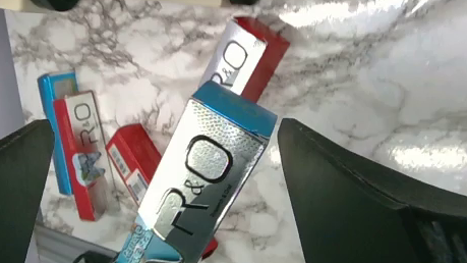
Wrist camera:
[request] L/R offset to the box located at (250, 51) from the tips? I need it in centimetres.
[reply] 7.1 right
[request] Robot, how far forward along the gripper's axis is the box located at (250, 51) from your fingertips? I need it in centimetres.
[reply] 16.8
